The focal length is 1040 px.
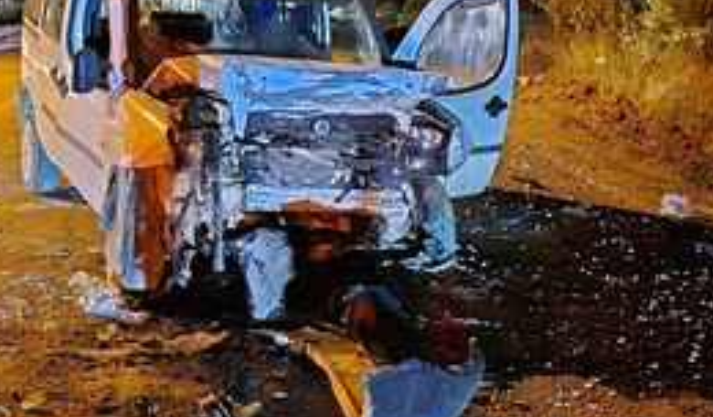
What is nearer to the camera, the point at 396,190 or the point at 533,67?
the point at 396,190

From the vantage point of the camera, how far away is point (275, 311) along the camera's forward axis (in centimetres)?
587

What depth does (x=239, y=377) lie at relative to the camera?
5245 millimetres

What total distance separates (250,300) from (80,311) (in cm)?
98

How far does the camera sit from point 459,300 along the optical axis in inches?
257

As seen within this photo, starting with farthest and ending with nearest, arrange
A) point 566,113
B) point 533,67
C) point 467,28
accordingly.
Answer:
point 533,67 > point 566,113 > point 467,28

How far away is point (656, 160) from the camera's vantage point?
11.2m

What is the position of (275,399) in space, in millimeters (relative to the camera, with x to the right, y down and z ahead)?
(-381, 880, 5013)

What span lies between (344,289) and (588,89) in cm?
1021

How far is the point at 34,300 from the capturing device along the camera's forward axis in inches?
240

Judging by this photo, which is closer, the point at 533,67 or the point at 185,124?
the point at 185,124

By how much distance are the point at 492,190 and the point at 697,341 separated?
11.7 ft

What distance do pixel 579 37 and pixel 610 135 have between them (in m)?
4.06

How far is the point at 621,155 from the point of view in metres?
11.5

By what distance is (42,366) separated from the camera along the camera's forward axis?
5.19 meters

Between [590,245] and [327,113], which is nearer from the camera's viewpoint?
[327,113]

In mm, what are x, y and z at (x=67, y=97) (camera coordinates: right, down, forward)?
(-1985, -764, 7066)

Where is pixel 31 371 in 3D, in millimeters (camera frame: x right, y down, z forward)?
(-1569, 777, 5118)

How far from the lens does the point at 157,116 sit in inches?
216

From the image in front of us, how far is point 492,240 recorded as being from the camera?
308 inches

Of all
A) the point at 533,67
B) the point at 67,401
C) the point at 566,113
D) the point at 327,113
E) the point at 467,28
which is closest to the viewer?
the point at 67,401

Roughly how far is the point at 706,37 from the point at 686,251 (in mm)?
6807

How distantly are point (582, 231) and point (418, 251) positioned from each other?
247cm
